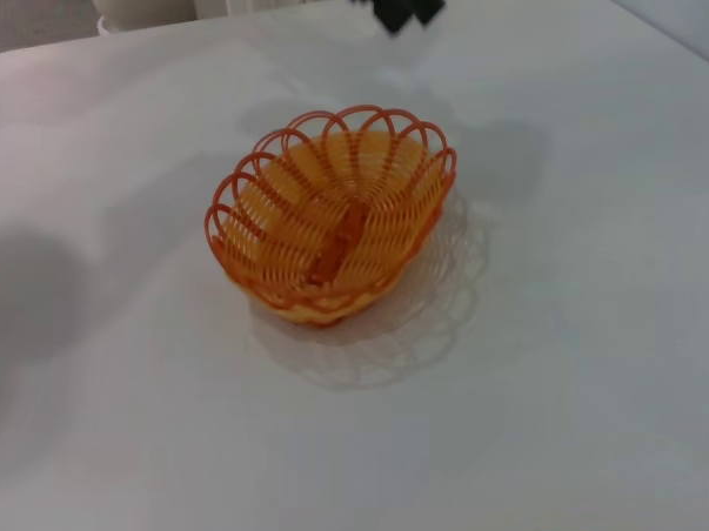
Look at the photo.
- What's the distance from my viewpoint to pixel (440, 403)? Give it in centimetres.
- approx. 35.1 cm
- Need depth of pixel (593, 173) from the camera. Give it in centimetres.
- approx. 49.1 cm
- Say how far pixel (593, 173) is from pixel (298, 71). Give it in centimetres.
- approx. 29.1 cm
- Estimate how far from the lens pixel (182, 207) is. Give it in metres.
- approx. 0.496 m
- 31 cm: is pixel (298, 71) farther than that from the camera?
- yes
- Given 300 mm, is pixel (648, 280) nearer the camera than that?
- no
